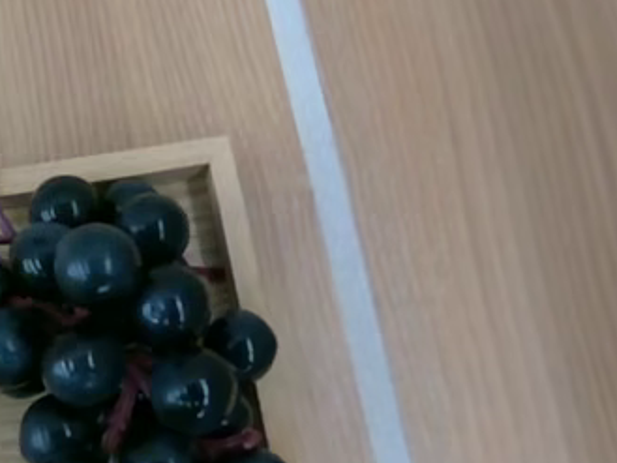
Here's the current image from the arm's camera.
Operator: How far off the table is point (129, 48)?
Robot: 0.000 meters
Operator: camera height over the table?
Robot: 0.237 meters
